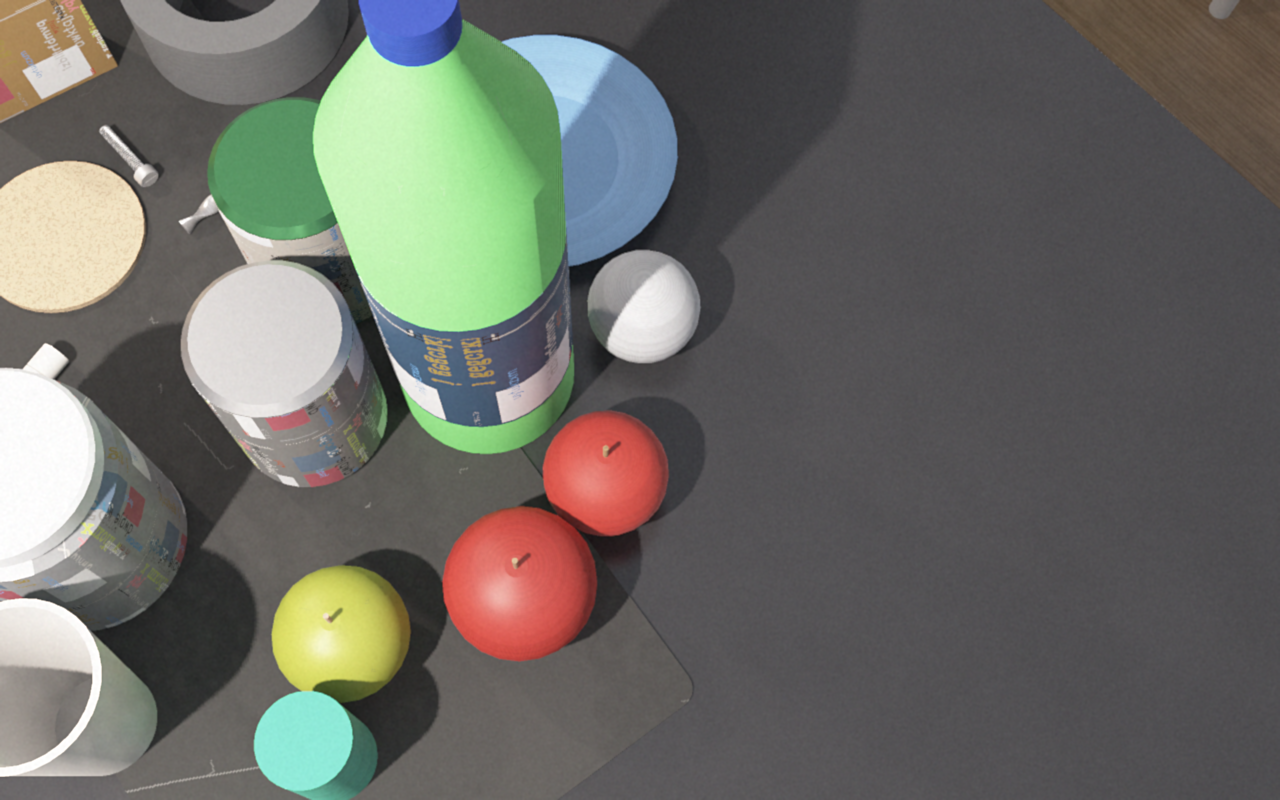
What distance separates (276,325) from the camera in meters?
0.60

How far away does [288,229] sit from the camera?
2.035ft

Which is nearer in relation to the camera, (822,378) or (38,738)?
(38,738)

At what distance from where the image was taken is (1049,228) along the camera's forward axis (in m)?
0.76

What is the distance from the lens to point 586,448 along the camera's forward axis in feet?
2.12

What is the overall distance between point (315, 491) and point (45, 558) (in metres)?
0.15

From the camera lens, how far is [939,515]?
696mm

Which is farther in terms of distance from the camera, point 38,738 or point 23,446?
point 38,738

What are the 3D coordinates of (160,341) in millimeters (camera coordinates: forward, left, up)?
(718, 247, 30)

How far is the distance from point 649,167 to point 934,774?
1.121 ft

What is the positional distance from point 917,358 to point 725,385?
0.334 ft

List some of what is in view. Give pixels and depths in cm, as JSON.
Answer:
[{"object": "ball", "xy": [643, 306], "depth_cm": 67.3}, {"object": "cup", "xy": [61, 696], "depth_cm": 64.6}]

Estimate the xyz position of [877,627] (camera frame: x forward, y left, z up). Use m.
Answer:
(0.676, -0.115, -0.110)

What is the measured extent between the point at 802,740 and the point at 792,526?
0.341 feet

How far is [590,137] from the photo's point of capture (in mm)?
763

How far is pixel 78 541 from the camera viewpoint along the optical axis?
0.57 metres

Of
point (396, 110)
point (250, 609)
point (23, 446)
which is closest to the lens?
point (396, 110)

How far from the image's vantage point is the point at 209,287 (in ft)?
2.00
